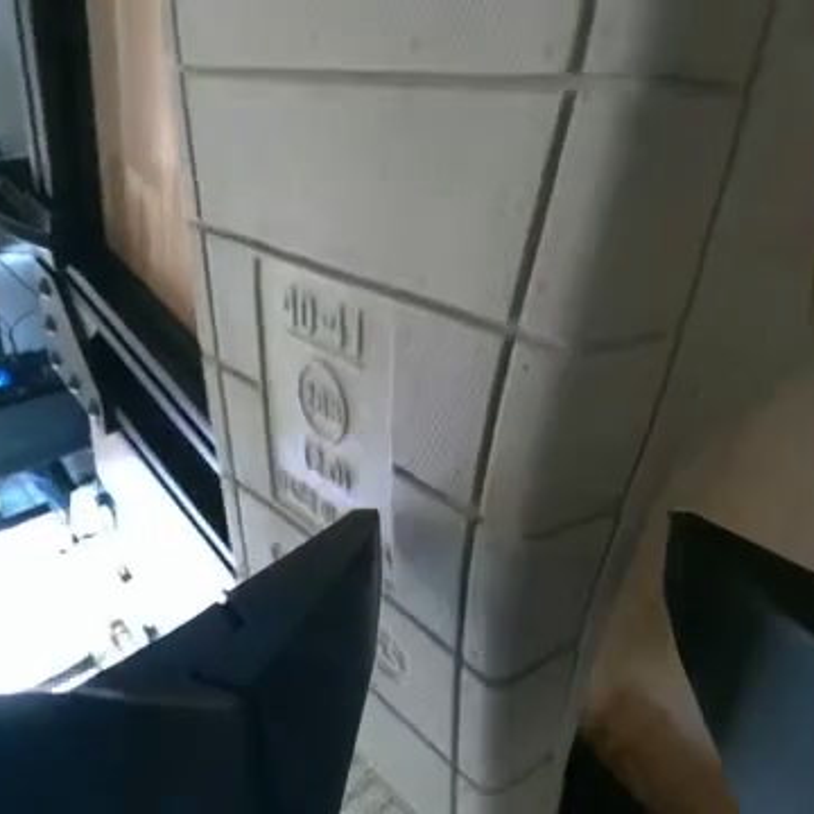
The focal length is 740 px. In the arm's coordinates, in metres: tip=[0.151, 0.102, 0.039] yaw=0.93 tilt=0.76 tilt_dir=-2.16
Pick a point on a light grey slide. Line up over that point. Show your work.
Light grey slide: at (473, 385)
Where the gripper would land: (524, 542)
Offset right in the image ≈ 0.000 m
Offset up in the image ≈ 0.027 m
Image right, in the arm's axes = (cos(yaw), sin(yaw)) = (cos(0.93), sin(0.93)) = (0.598, 0.802)
Image up, in the arm's axes = (-sin(yaw), cos(yaw)) = (-0.802, 0.598)
Move = offset right × image right + offset up × image up = 0.000 × (0.598, 0.802) + 0.027 × (-0.802, 0.598) = (-0.022, 0.016) m
Goal = tip + move = (0.151, 0.102) + (-0.022, 0.016) = (0.129, 0.118) m
Length of the move = √((-0.022)² + 0.016²) = 0.027 m
Lined up already (within 0.02 m)? 0.027 ≥ 0.02, so no
